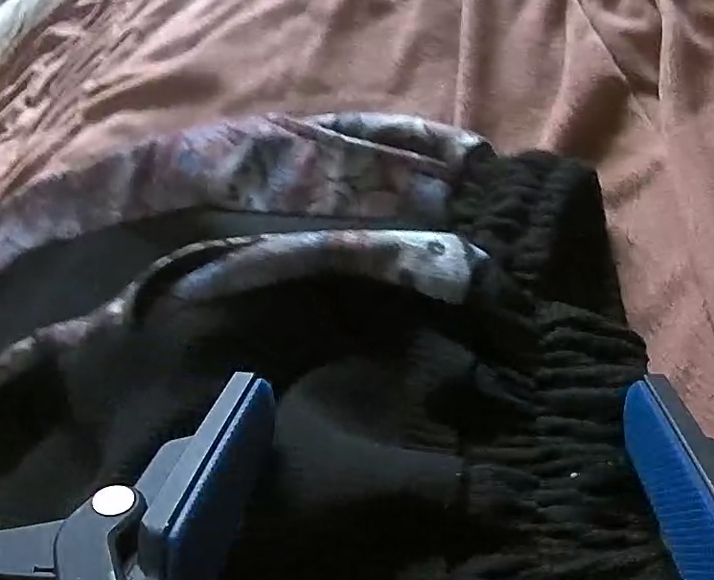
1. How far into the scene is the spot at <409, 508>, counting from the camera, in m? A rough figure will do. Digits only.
0.13
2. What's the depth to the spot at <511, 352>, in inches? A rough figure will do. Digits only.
6
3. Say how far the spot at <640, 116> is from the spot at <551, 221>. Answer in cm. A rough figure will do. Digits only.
7
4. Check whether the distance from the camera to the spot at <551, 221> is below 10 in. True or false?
true
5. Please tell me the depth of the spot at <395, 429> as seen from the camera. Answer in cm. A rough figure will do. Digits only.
15
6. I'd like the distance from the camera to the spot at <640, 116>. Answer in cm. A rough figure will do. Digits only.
20
